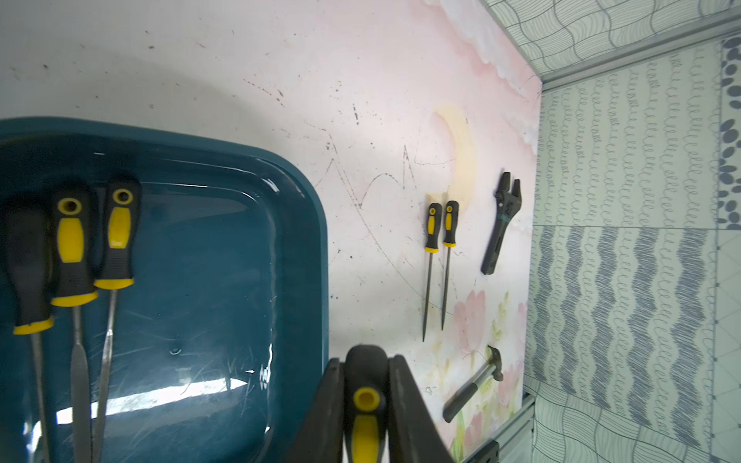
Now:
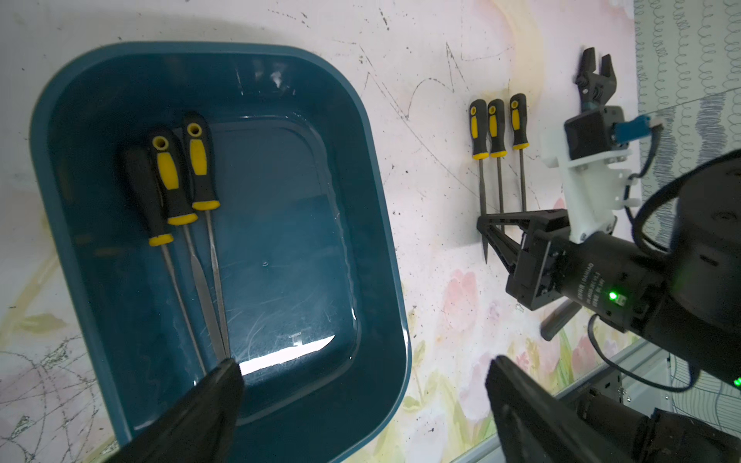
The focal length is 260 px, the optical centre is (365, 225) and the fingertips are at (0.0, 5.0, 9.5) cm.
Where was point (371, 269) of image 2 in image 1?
[297, 363]
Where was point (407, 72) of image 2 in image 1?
[367, 165]
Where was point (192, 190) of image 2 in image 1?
[98, 262]
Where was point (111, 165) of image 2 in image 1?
out of view
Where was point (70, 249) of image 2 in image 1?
out of view
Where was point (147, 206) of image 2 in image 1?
[24, 284]
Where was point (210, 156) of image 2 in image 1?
[135, 226]
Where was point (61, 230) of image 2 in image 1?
out of view
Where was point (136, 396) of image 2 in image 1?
out of view
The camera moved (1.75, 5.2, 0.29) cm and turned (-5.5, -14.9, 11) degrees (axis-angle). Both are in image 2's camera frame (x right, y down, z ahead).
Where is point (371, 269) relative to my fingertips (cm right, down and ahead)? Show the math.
Match in image 1: (297, 363)
Lens distortion: small
Without the rotation = (297, 363) rotated by (5.5, 14.9, -11) degrees = (390, 334)
Shift in y = 334 − 269 = 65 px
Pixels from centre = 334 − 225 = 109 px
Depth = (focal length × move down − pixels from centre × move ahead) ÷ shift = (260 × 5.2 − 109 × 0.29) ÷ 65 = (1352 − 31.61) ÷ 65 = 1320.39 ÷ 65 = 20.3 cm
Right of the camera ≈ 0.4 cm
Down from the camera ≈ 3.2 cm
Offset = (right, down, depth) − fingertips = (0.4, 3.2, 20.3) − (0.0, 5.0, 9.5) = (0.4, -1.8, 10.8) cm
Between the fingers? no
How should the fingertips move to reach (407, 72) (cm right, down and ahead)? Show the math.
Match in image 1: (367, 165)
Lens distortion: small, but non-square pixels can throw off triangulation
Depth by eye ≈ 26.8 cm
Right of the camera ≈ 4.3 cm
Down from the camera ≈ -14.8 cm
Offset = (right, down, depth) − fingertips = (4.3, -14.8, 26.8) − (0.0, 5.0, 9.5) = (4.3, -19.8, 17.3) cm
Between the fingers? no
